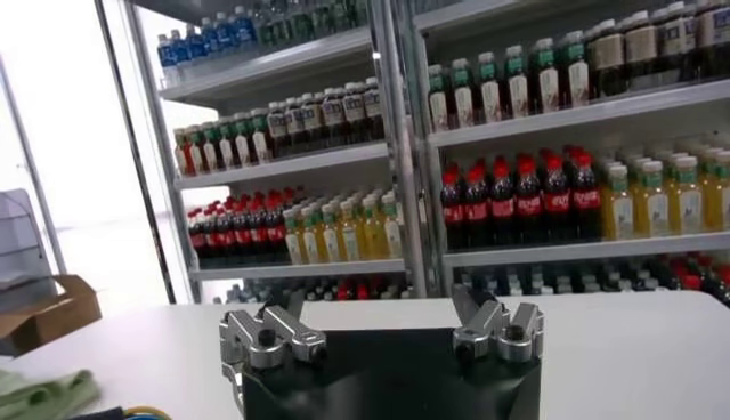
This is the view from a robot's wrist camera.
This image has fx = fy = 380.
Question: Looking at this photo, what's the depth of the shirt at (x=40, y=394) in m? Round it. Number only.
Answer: 0.5

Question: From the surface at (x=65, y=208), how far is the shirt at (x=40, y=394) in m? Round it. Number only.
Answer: 2.7

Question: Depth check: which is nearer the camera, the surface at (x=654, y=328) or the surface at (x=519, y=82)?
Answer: surface at (x=654, y=328)

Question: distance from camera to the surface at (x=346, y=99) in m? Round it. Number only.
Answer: 1.2

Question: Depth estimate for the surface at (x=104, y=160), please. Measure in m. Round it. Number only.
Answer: 2.4

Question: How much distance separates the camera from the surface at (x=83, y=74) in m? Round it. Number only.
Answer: 2.3

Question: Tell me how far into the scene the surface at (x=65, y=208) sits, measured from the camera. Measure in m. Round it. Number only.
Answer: 2.6

